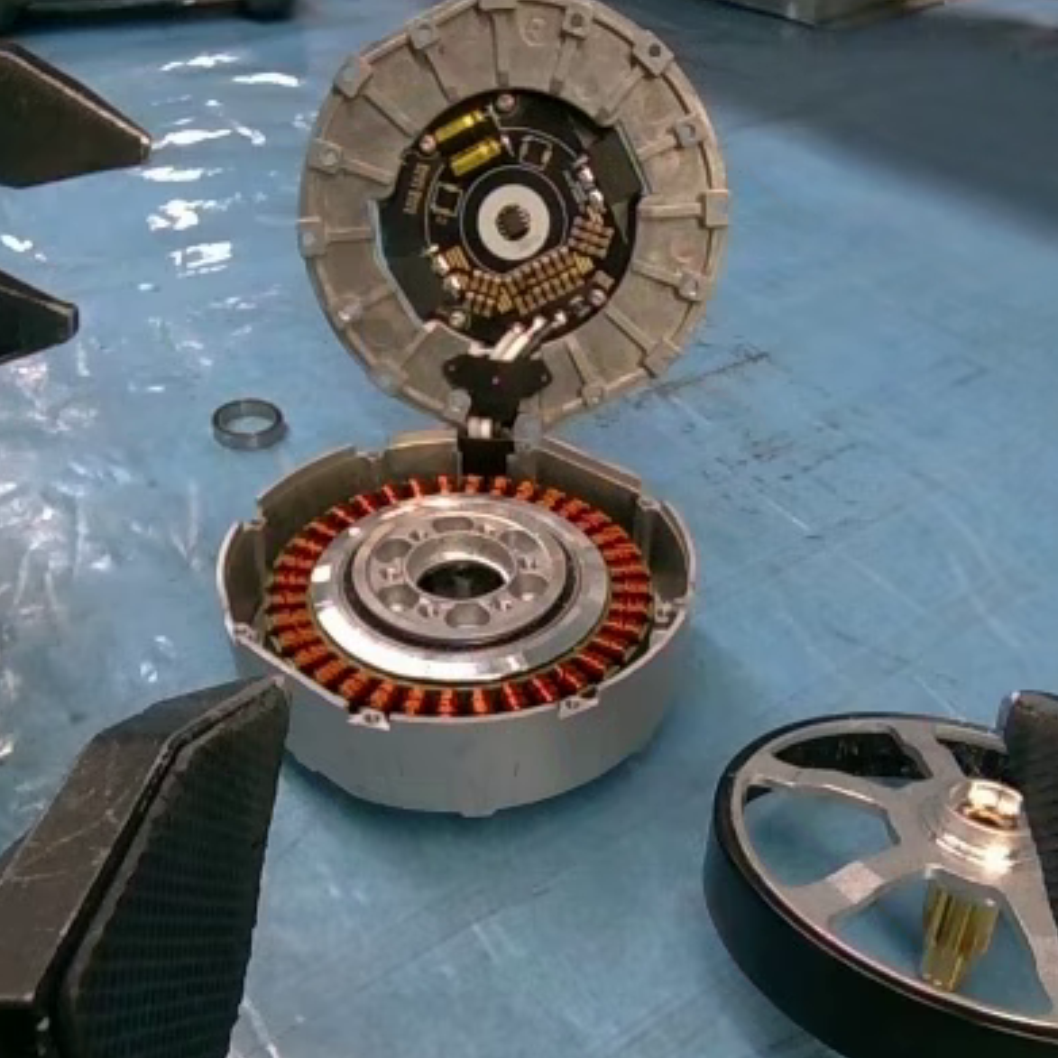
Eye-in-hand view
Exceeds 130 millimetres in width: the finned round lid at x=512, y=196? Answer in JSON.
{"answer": false}

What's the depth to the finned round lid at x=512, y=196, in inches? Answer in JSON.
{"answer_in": 8.9}

